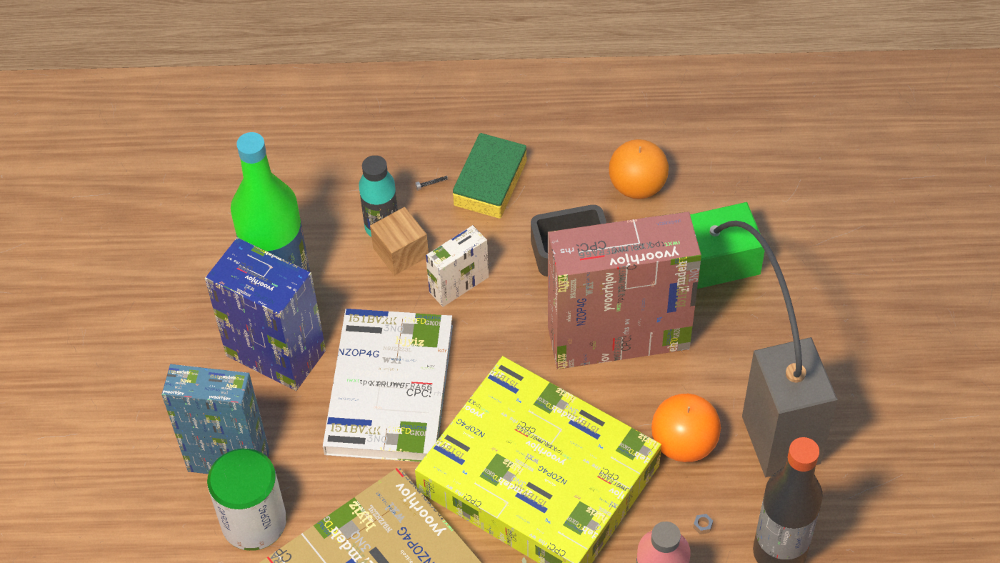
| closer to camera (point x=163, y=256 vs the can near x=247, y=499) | the can near x=247, y=499 |
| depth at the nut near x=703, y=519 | 2.06 m |
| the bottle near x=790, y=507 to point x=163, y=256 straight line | 0.86 m |
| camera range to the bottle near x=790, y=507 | 1.90 m |
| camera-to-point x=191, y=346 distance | 2.21 m |
